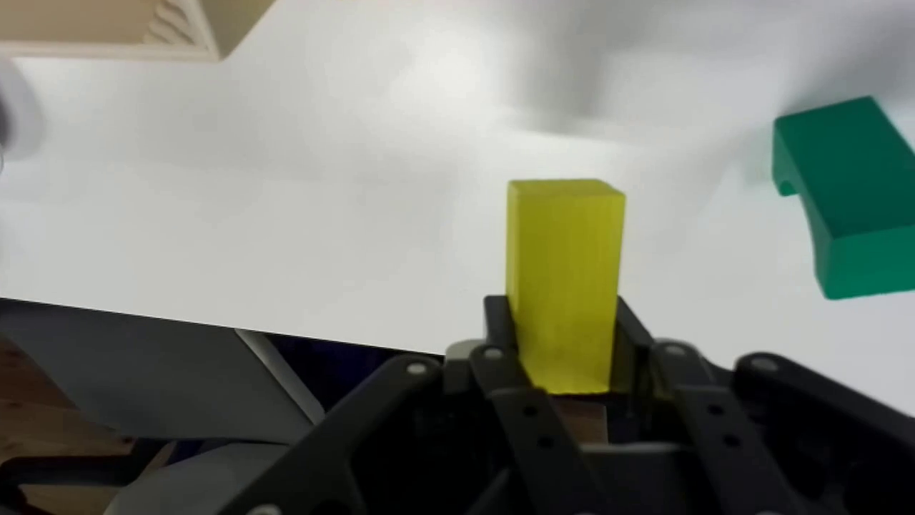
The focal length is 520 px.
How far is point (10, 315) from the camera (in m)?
0.83
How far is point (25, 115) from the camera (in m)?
0.23
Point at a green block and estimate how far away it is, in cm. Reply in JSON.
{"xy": [843, 159], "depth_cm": 16.3}
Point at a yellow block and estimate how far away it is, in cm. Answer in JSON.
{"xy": [563, 212], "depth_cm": 13.7}
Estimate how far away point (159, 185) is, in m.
0.25
